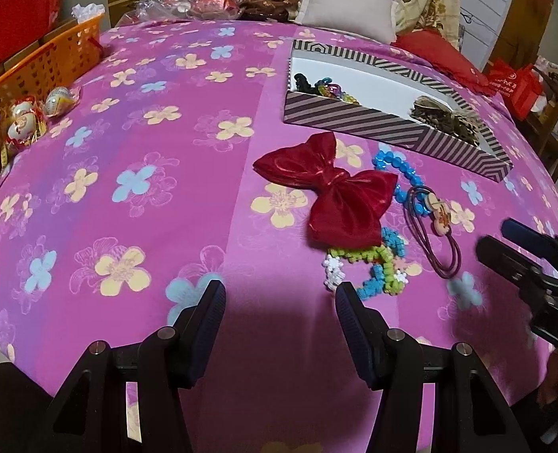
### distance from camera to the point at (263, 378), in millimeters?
113

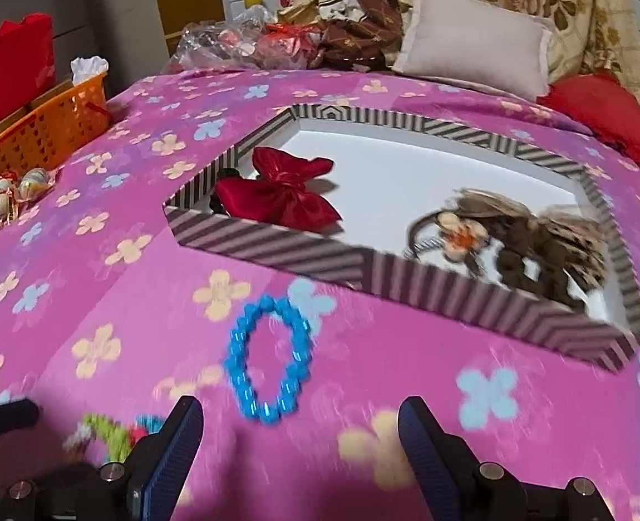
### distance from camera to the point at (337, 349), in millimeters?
177

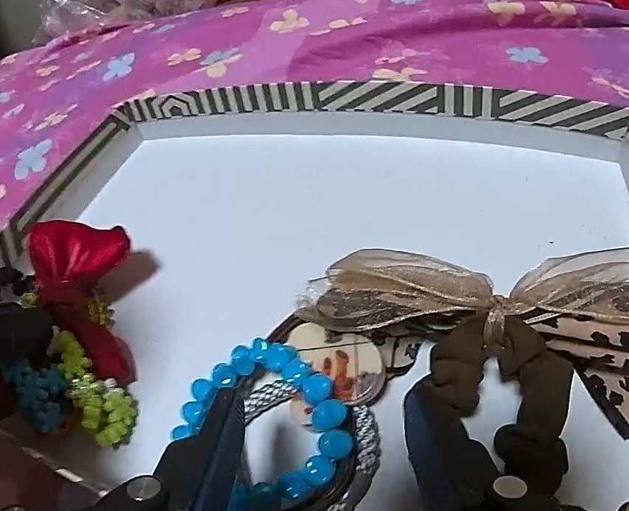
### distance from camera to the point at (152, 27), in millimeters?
609

